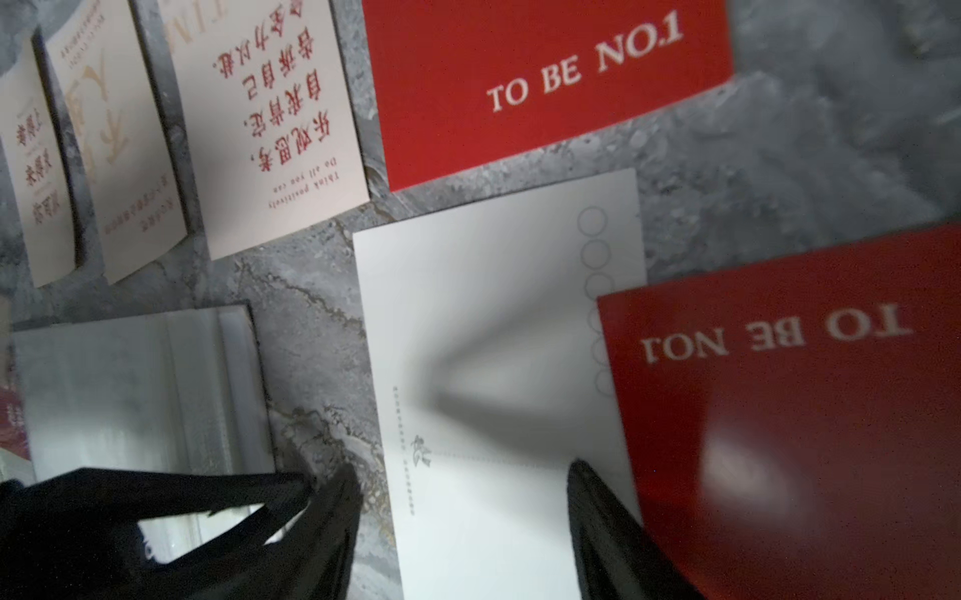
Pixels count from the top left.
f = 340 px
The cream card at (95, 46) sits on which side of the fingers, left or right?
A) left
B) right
A
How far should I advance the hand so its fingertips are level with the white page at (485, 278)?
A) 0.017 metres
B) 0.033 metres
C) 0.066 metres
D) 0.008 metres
B
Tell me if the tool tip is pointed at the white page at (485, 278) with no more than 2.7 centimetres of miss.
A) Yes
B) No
B
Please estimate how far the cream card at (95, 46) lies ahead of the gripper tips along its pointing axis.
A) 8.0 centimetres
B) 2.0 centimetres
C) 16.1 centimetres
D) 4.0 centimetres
C
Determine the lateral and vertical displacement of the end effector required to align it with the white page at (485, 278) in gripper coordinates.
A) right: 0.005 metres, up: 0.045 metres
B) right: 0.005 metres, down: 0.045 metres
A
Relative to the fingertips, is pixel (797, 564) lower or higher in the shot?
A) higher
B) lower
B
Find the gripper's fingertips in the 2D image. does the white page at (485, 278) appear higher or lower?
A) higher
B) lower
A
